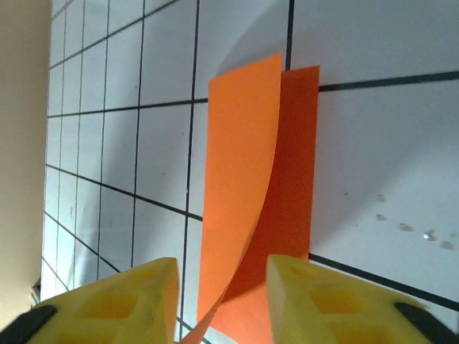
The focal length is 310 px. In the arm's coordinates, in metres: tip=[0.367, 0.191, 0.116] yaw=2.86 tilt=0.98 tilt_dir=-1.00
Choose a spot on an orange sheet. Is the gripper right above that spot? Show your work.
Orange sheet: pixel (261, 106)
Spot straight below the gripper: (370, 236)
Offset right in the image ≈ -0.063 m
Offset up in the image ≈ 0.081 m
Image right, in the arm's axes = (cos(yaw), sin(yaw)) = (cos(2.86), sin(2.86)) = (-0.961, 0.278)
Image up, in the arm's axes = (-sin(yaw), cos(yaw)) = (-0.278, -0.961)
Move = offset right × image right + offset up × image up = -0.063 × (-0.961, 0.278) + 0.081 × (-0.278, -0.961) = (0.038, -0.095) m
New position = tip + move = (0.367, 0.191) + (0.038, -0.095) = (0.405, 0.096) m
Distance to move = √(0.038² + (-0.095)²) = 0.102 m
Lined up (within 0.02 m)? 0.102 ≥ 0.02, so no
